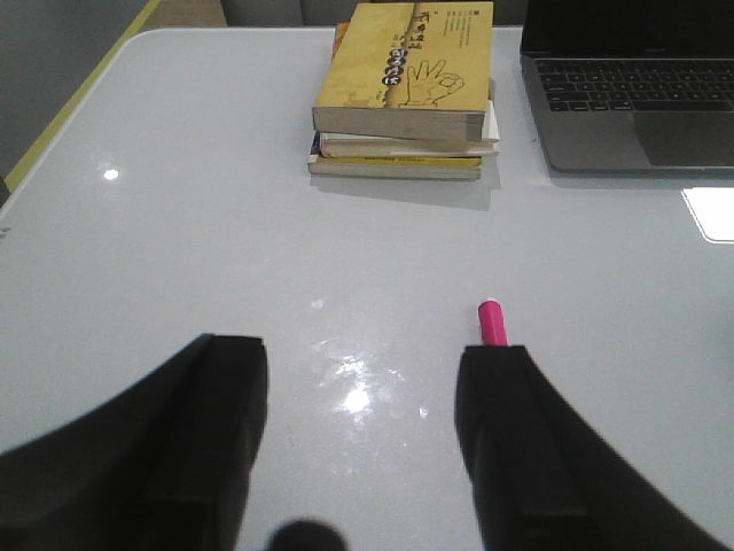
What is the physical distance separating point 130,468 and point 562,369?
1.102 feet

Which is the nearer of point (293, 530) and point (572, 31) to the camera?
point (293, 530)

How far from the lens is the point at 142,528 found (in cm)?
7.7

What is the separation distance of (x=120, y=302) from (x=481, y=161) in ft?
1.035

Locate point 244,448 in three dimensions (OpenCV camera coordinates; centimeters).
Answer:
(-2.0, 3.3, 9.3)

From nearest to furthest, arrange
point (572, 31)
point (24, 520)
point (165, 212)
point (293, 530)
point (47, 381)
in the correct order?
point (24, 520), point (293, 530), point (47, 381), point (165, 212), point (572, 31)

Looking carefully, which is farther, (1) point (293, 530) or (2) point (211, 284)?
(2) point (211, 284)

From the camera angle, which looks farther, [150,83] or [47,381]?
[150,83]

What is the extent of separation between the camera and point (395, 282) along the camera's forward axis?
1.386 feet

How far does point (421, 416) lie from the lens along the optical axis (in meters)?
0.346

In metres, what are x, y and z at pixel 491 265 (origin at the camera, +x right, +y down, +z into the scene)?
(0.095, 0.012, 0.432)

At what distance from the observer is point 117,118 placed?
58.9 cm

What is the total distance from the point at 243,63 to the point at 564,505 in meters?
0.666

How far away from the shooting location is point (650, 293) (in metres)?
0.409

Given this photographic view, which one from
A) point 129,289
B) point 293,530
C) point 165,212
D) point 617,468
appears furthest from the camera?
point 165,212

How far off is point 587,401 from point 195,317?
269 millimetres

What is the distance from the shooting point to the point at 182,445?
0.085 m

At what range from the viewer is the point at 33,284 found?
0.432m

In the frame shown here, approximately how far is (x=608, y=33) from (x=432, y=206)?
12.68 inches

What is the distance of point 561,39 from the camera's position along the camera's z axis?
2.065 feet

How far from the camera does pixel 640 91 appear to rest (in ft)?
1.897

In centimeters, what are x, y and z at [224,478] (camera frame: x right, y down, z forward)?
(-2.0, 3.2, 8.0)

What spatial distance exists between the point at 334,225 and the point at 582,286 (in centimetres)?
19.8
